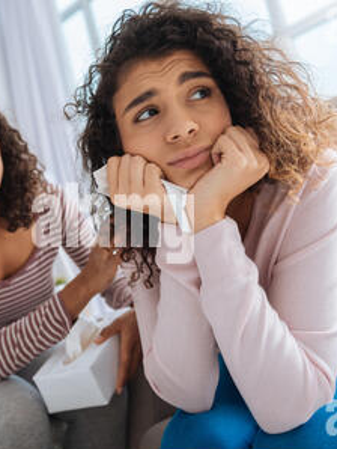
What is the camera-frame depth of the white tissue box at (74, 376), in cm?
74.9
